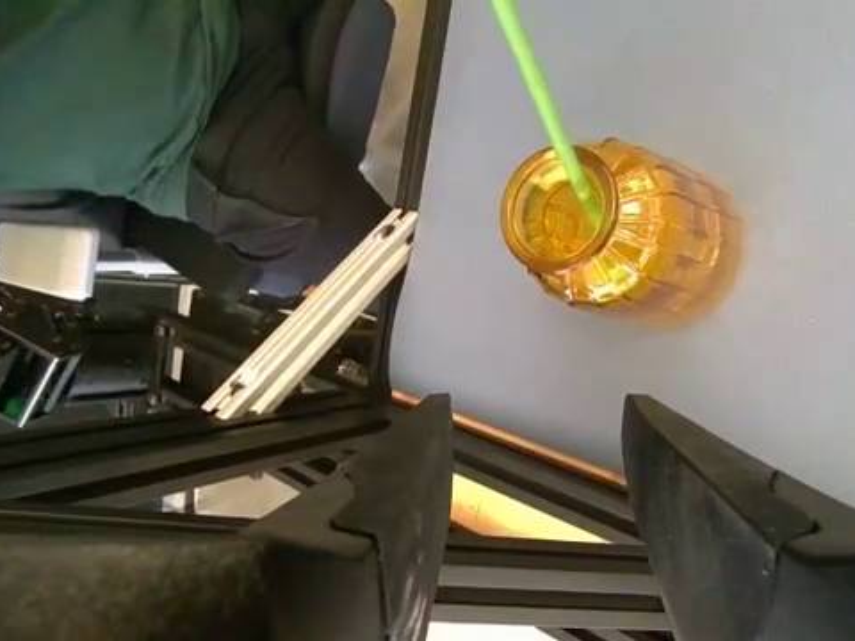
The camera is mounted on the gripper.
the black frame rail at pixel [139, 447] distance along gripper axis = 0.09 m
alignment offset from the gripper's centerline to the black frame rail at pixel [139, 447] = left by 0.15 m and down by 0.07 m
